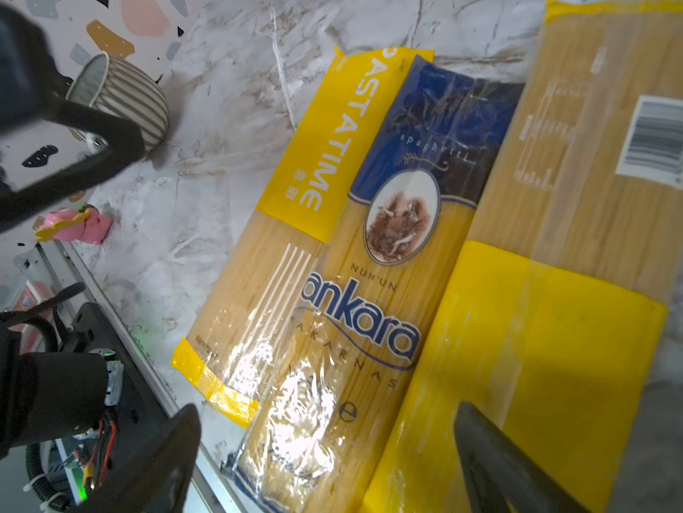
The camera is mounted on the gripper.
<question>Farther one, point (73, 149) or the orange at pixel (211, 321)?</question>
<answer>I'd need a view that shows the orange, and this one doesn't.</answer>
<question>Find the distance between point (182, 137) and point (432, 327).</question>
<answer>I'd say 0.341 m.</answer>
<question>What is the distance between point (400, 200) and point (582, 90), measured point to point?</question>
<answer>They're about 0.098 m apart.</answer>
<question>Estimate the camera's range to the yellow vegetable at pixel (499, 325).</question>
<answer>There isn't a yellow vegetable in this view.</answer>
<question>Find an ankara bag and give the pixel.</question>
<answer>(361, 319)</answer>
